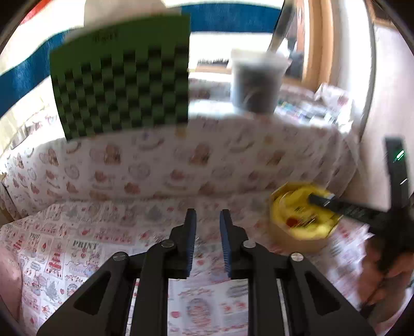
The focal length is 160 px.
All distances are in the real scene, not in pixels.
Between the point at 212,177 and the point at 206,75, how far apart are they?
198 mm

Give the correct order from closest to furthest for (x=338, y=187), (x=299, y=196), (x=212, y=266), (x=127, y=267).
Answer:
(x=127, y=267)
(x=212, y=266)
(x=299, y=196)
(x=338, y=187)

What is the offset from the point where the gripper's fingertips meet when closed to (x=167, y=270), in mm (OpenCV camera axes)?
(-18, 12, -66)

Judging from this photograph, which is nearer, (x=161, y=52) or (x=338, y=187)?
(x=161, y=52)

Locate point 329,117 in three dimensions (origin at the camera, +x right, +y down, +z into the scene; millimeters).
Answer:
(263, -117, 245)

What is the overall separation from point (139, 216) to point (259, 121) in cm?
23.6

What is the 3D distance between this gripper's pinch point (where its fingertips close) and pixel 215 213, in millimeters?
125

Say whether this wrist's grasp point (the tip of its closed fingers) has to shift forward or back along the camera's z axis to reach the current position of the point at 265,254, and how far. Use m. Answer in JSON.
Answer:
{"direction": "back", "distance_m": 0.062}

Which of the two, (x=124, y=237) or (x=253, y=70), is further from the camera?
(x=124, y=237)

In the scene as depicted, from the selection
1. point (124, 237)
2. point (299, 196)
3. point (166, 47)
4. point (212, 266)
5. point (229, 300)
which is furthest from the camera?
point (299, 196)

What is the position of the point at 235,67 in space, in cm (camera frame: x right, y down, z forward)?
(4.4, -15.8, 19.9)

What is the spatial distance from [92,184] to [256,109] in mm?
298

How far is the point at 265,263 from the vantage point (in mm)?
61

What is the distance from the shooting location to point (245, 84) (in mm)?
199

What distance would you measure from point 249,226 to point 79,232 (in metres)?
0.28

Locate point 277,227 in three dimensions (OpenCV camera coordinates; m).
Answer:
(0.098, 0.076, 0.195)

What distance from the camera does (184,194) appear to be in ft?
0.91

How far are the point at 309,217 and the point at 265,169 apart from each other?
117 mm

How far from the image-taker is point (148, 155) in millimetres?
217

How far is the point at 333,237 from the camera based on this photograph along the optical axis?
0.656 ft

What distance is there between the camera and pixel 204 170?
0.817 ft

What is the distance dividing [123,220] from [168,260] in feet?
0.65

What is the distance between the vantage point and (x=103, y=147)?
193mm

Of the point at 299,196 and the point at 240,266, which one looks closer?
the point at 240,266

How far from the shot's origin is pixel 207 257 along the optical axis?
19.0 cm

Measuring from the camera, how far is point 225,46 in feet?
0.66

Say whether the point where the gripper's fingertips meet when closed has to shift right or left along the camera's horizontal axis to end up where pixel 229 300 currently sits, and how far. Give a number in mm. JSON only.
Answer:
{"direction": "right", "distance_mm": 28}
